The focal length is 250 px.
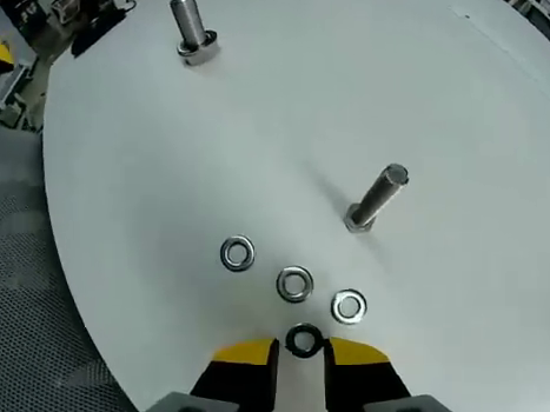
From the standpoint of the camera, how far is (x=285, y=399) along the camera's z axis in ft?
0.348

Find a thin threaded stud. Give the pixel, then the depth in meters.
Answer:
(377, 198), 0.092 meters

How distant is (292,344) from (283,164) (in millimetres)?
102

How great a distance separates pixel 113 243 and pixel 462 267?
22.7 cm

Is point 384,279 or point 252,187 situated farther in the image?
point 252,187

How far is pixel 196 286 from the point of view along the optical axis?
13.0 centimetres

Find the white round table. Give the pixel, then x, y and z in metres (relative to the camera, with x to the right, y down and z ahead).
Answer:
(462,104), at (0.157, -0.093, 0.156)

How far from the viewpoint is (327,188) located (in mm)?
140

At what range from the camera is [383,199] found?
90mm

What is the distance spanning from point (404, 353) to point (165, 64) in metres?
0.296

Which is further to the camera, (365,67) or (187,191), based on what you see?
(365,67)

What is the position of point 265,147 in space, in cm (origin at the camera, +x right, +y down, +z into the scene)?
(-0.6, -3.6, 15.2)

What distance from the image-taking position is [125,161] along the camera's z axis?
0.162 metres

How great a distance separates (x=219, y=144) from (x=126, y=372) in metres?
0.166

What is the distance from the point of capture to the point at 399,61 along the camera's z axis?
0.172 meters

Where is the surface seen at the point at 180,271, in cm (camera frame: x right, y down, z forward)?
(-5.5, 3.6, 13.3)

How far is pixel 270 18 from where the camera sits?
204 millimetres

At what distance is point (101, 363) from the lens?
0.384 ft
